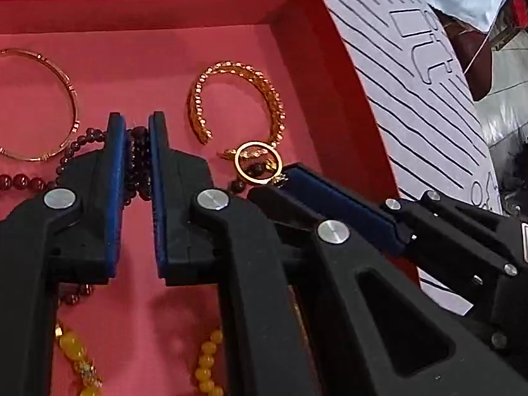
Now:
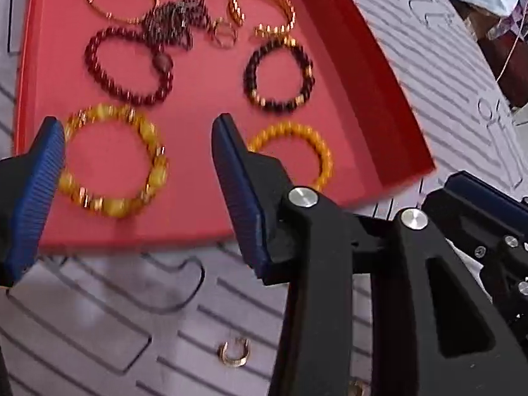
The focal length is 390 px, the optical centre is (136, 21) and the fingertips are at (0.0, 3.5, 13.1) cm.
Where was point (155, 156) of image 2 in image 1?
[83, 375]
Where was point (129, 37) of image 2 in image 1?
[33, 190]
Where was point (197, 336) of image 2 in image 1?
out of view
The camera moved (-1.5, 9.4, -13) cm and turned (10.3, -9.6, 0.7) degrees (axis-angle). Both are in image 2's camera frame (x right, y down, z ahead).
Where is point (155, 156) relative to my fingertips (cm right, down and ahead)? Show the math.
In image 1: (83, 375)
Lens distortion: too large to triangulate
Depth ≈ 21.8 cm
Right of the camera ≈ 1.1 cm
Down from the camera ≈ 7.8 cm
From the fingertips = (right, down, depth) − fingertips = (1.1, 7.8, 21.8) − (0.0, 3.5, 13.1) = (1.1, 4.3, 8.7) cm
Between the fingers? no
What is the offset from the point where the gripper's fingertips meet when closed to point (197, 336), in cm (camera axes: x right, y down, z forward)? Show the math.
In image 1: out of view, so can't triangulate
Depth ≈ 15.3 cm
Right of the camera ≈ 3.2 cm
Down from the camera ≈ 16.5 cm
From the fingertips = (right, down, depth) − fingertips = (3.2, 16.5, 15.3) − (0.0, 3.5, 13.1) = (3.2, 13.0, 2.2) cm
Between the fingers? no
